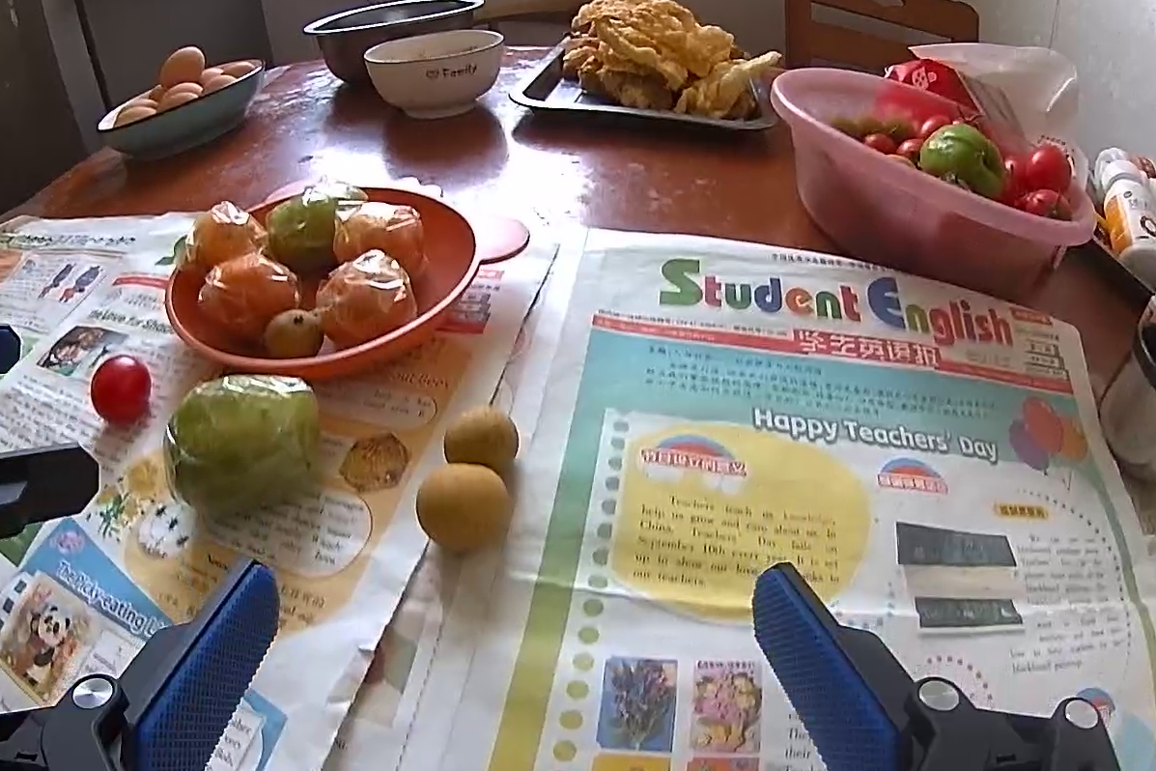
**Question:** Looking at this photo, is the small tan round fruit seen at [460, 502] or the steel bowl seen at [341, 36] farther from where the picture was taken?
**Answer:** the steel bowl

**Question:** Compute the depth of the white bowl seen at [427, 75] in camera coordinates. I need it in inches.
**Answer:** 15.3 inches

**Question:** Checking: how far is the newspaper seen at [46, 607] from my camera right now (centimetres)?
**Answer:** 15.6 centimetres

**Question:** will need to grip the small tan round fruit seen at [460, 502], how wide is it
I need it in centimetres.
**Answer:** 2.6 centimetres

